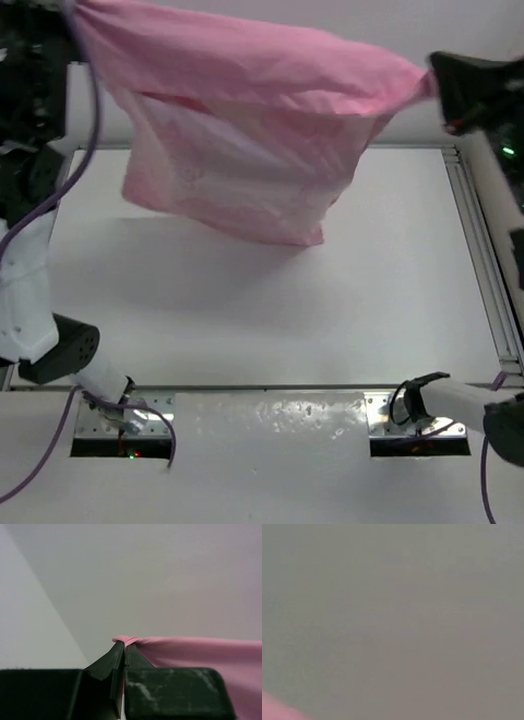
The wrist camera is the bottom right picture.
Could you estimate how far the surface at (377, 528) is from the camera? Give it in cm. ~74.0 cm
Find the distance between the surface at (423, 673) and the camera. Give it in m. ~0.794 m
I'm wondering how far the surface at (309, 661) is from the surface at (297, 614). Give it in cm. ~11.6 cm
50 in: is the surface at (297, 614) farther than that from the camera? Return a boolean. False
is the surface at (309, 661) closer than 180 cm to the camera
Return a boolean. True
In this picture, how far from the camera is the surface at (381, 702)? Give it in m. ~0.866 m
